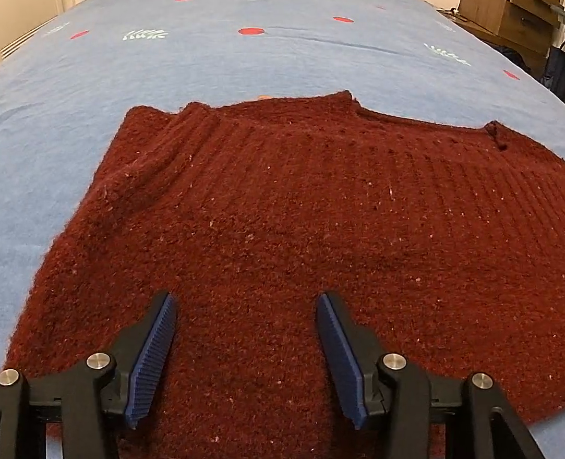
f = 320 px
> What's the distance from my viewpoint to the spot at pixel (308, 341)? Report lengths in inches. A rough figure will do.
roughly 4in
> Is there a dark red knitted sweater in view?
yes
> Would you say the spot at pixel (362, 360) sits under 4.9in away from the camera?
yes
